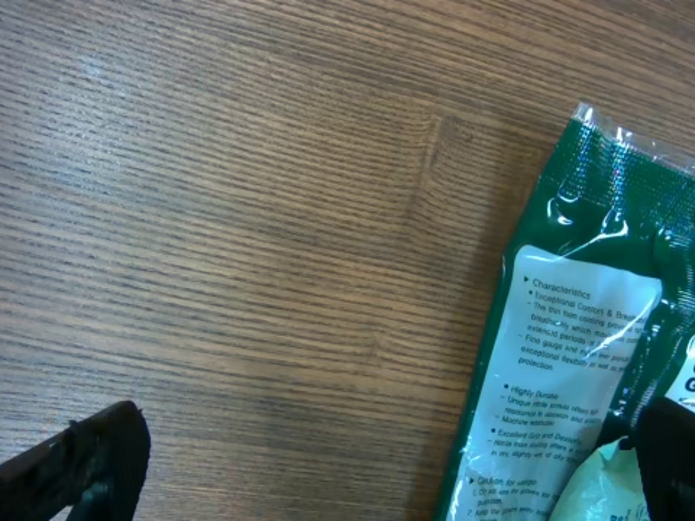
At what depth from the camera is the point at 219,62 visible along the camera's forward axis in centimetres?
13.6

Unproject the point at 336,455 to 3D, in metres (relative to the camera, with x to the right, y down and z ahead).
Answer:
(-0.003, 0.065, 0.156)

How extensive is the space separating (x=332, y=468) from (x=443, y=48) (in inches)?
5.48

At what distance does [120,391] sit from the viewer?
146 mm

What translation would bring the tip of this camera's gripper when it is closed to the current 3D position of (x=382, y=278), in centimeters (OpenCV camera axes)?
(0.3, -2.8, 5.5)

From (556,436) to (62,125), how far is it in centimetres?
17.6

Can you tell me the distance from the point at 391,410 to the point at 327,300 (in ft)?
0.143

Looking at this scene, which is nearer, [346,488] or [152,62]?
[152,62]

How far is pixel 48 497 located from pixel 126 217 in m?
0.086

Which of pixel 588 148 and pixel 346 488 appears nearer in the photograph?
pixel 588 148

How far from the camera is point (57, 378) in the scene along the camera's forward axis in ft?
0.472

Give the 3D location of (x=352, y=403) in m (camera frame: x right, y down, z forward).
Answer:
(0.002, 0.047, 0.154)

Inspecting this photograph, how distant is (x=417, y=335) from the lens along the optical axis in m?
0.153

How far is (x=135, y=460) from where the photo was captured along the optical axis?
0.089 metres

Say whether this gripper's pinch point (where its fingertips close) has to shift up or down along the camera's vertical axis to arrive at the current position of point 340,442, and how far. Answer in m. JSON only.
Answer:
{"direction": "down", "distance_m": 0.026}

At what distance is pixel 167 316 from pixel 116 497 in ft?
0.216

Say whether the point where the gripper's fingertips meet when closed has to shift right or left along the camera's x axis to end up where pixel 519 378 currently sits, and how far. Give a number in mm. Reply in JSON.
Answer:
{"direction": "right", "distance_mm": 46}

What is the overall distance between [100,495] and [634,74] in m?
0.183

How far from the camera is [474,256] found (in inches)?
5.97

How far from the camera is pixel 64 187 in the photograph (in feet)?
0.449

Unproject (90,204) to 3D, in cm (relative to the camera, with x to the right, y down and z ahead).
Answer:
(-7.1, -1.6, 13.8)

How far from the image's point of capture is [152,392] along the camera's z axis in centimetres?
14.7

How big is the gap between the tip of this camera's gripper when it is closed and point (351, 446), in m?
0.068

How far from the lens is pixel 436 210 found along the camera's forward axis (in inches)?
5.83
